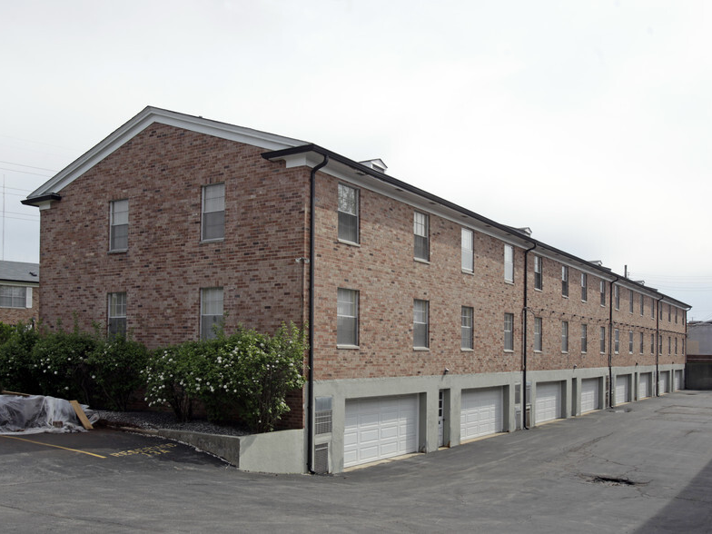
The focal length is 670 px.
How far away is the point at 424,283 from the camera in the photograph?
21269mm

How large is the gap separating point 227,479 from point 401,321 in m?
8.35

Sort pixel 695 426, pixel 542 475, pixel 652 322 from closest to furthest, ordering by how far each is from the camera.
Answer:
pixel 542 475, pixel 695 426, pixel 652 322

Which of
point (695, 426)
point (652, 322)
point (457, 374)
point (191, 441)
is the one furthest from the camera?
point (652, 322)

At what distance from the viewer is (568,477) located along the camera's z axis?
58.2 ft

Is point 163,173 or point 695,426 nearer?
point 163,173

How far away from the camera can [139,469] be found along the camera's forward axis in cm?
1276

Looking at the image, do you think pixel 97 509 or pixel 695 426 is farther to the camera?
pixel 695 426

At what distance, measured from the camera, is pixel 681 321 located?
202 feet

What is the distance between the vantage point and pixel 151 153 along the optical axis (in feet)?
63.4

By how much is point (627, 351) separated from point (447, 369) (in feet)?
84.1

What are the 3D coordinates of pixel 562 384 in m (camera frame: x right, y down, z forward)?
(10.32, 5.87, 33.26)

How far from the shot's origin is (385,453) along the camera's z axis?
64.6ft

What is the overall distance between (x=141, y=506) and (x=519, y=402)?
812 inches

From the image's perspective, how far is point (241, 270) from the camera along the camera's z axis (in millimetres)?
17277

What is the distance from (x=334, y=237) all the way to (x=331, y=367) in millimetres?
3342

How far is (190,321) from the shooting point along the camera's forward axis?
715 inches

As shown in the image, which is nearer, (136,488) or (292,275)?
(136,488)

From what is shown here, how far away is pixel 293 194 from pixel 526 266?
51.4 feet

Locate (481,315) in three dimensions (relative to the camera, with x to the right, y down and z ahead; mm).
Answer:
(4698, 1814, 24866)

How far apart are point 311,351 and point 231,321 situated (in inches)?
99.0

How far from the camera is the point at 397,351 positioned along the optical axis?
19.7 m

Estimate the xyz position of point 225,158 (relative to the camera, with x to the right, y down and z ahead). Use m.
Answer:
(-3.48, -2.90, 17.76)
